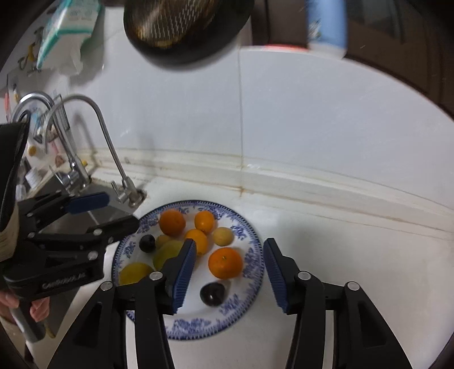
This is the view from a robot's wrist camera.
Would it be a mistake to describe the big orange at (224,262) as being to the right of the yellow-green fruit at (133,272) in this photo? -> no
Would 'it's to the left of the big orange at (224,262)' be a correct hint for locating the yellow-green fruit at (133,272) in this photo? -> yes
